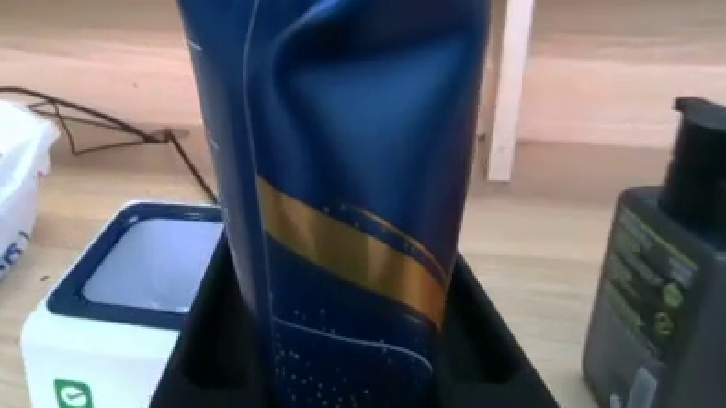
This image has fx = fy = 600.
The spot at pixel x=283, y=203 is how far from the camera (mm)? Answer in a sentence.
From the viewpoint of this photo, the spot at pixel x=283, y=203 is 62mm away.
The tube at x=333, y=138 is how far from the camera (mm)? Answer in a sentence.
From the viewpoint of this photo, the tube at x=333, y=138 is 58mm away.
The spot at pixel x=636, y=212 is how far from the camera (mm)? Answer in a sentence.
From the viewpoint of this photo, the spot at pixel x=636, y=212 is 244mm away.
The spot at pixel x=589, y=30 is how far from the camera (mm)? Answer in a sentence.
From the viewpoint of this photo, the spot at pixel x=589, y=30 is 533mm away.
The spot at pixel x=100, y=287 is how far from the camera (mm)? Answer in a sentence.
From the viewpoint of this photo, the spot at pixel x=100, y=287 is 256mm away.
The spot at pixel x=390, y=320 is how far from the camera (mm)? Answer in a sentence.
From the viewpoint of this photo, the spot at pixel x=390, y=320 is 69mm away.
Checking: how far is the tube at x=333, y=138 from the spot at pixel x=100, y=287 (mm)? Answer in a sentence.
The actual distance between the tube at x=333, y=138 and the spot at pixel x=100, y=287 is close to 233mm.
